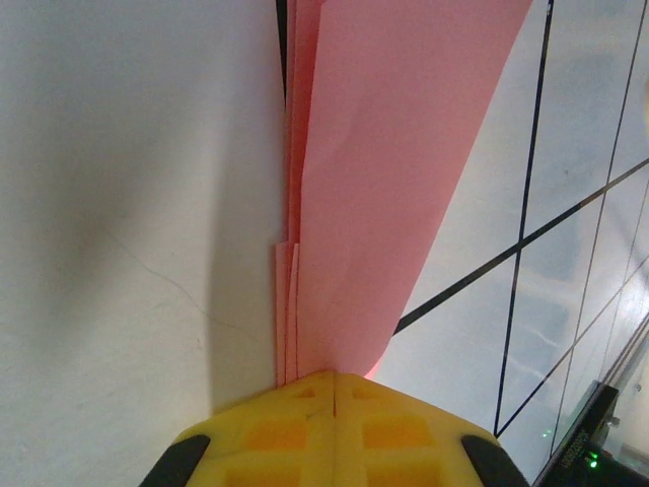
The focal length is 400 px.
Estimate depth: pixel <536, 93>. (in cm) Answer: 12.9 cm
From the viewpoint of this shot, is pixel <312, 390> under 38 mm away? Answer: No
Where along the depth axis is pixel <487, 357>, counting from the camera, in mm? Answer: 158 mm
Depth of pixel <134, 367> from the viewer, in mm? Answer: 62 mm
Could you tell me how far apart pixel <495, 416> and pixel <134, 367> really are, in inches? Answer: 6.8 in
